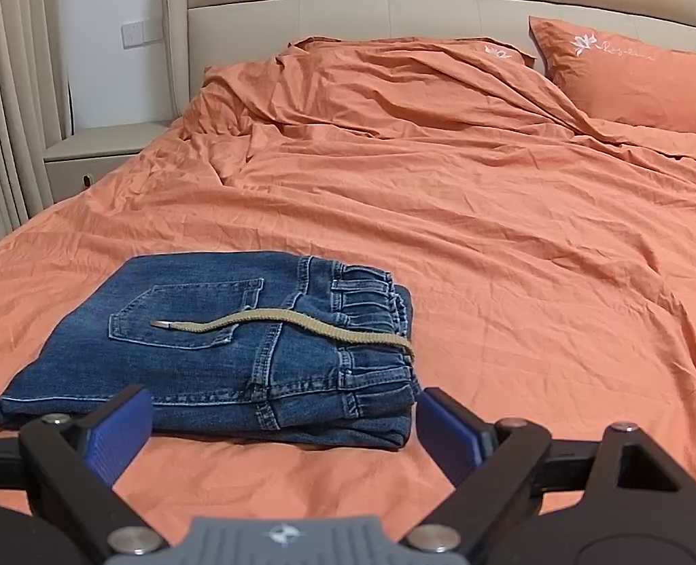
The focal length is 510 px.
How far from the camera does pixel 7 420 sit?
12.97 inches

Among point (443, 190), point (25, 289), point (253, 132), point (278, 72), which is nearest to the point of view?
point (25, 289)

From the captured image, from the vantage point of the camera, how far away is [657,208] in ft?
2.403

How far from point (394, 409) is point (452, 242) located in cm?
30.0

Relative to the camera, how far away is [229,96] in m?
1.224

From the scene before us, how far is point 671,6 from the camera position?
1.198 m

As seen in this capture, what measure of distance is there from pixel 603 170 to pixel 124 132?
1.468 m

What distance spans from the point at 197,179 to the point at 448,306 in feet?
1.674

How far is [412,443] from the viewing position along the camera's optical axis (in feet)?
1.173

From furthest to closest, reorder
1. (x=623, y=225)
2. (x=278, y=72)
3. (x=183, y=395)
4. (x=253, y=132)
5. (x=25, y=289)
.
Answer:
(x=278, y=72) → (x=253, y=132) → (x=623, y=225) → (x=25, y=289) → (x=183, y=395)

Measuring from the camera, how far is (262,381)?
0.353 metres

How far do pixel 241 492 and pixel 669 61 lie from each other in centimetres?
151.6

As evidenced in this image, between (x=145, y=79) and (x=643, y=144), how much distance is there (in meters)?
1.607

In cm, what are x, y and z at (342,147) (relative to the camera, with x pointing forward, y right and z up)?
(95.7, -0.9, 26.2)

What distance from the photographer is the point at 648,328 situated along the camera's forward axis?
466 mm

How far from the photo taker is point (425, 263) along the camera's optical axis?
0.588 m

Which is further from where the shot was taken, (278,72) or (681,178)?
(278,72)

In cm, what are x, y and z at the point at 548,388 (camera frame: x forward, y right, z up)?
(40.3, 17.3, -9.0)

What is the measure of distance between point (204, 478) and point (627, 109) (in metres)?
1.320

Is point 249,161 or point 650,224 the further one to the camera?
point 249,161

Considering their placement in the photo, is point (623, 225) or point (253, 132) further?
point (253, 132)

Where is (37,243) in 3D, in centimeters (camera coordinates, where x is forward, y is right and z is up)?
(61.6, -43.4, 5.5)

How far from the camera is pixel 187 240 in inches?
24.88
